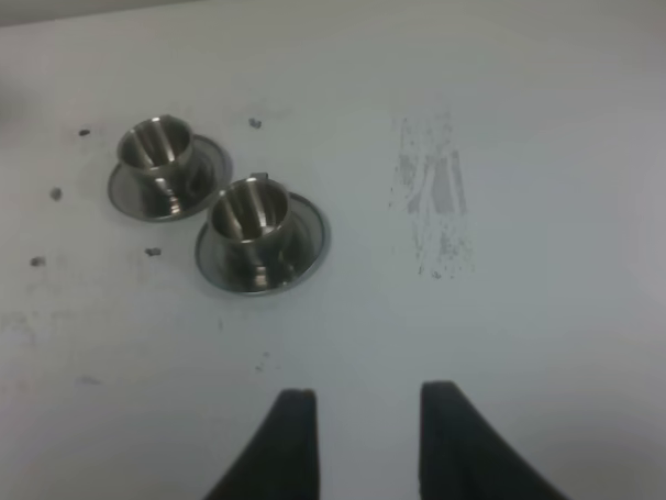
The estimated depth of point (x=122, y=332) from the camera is 45.1 cm.
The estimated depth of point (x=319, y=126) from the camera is 56.1 cm.
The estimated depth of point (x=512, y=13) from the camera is 62.7 cm.
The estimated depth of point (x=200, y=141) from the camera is 55.9 cm.
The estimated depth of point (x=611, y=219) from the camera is 46.0 cm.
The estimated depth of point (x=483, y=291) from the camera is 43.6 cm.
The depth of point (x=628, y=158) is 49.3 cm.
